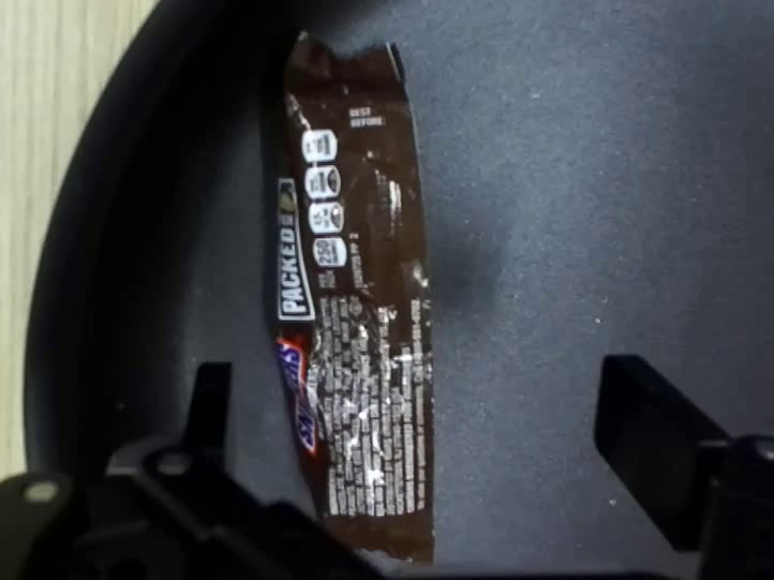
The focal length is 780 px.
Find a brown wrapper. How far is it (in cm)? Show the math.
Position in the image: (354, 309)
Edge pixels: (276, 299), (428, 296)
Apparent size = sqrt((428 - 276)^2 + (299 - 296)^2) = 152 px
Real size: about 3.8 cm
Distance = focal length * real size / apparent size = 780 * 3.8 / 152 = 19.5 cm
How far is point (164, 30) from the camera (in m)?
0.145
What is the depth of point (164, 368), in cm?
20.5
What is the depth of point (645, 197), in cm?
21.4
